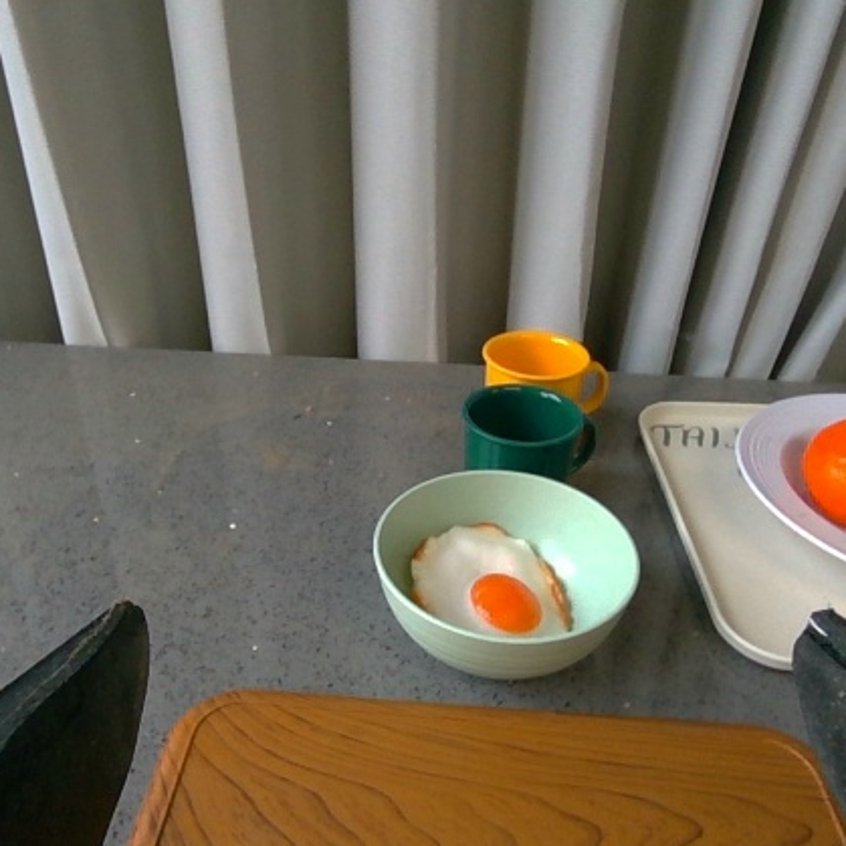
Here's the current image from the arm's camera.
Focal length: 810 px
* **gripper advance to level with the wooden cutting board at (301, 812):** 0.13 meters
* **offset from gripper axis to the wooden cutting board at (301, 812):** 0.04 meters left, then 0.21 meters down
